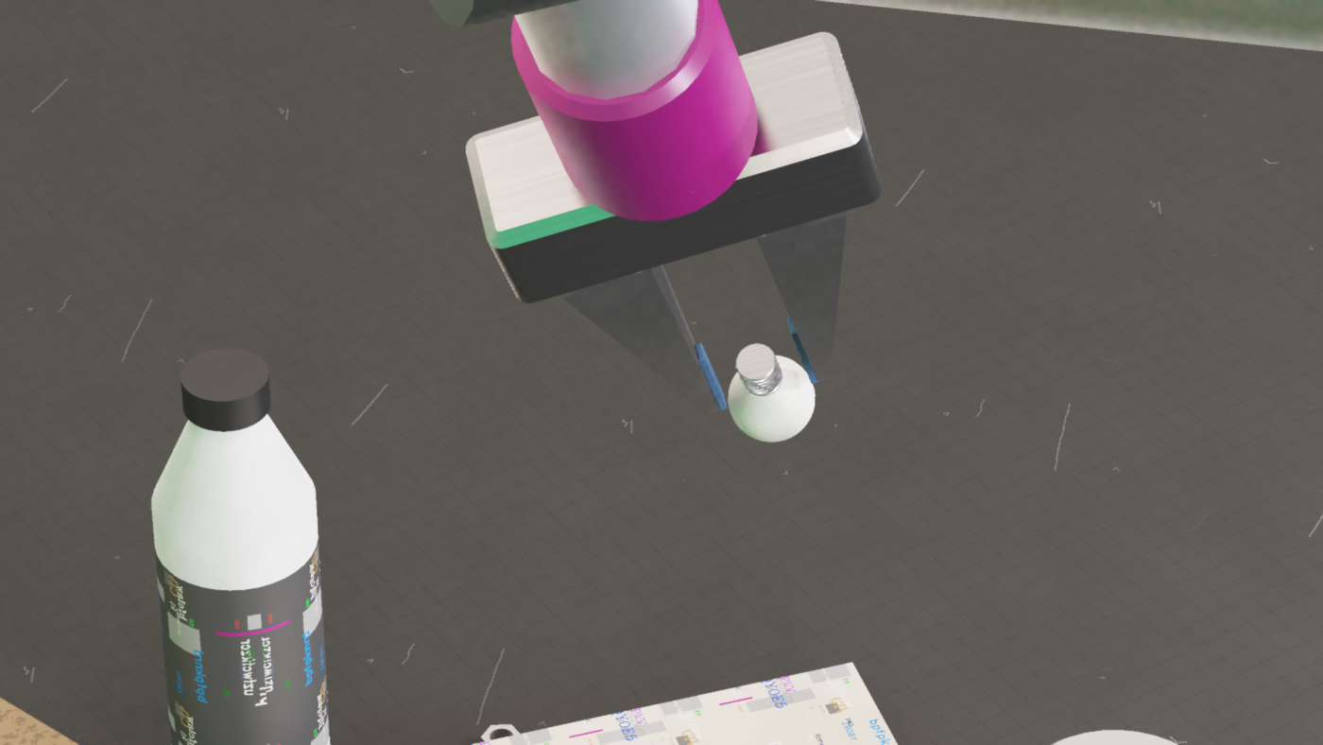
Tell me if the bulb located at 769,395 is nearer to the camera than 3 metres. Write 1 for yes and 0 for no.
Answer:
1
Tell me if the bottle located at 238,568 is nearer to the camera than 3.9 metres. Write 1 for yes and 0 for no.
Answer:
1
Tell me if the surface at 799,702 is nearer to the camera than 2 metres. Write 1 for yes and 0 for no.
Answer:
1
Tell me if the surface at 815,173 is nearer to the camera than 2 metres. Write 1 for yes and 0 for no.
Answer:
1
